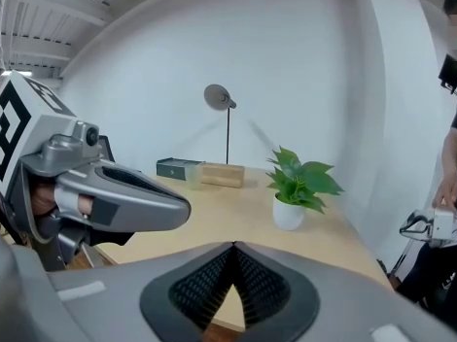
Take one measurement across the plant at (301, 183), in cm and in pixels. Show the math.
True size ≈ 11.1 cm
Edges: (294, 204), (310, 161)
Apparent size = √((310 - 294)² + (204 - 161)²) = 46 px
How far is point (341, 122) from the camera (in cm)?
83.9
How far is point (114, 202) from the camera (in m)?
0.081
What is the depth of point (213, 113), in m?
1.090
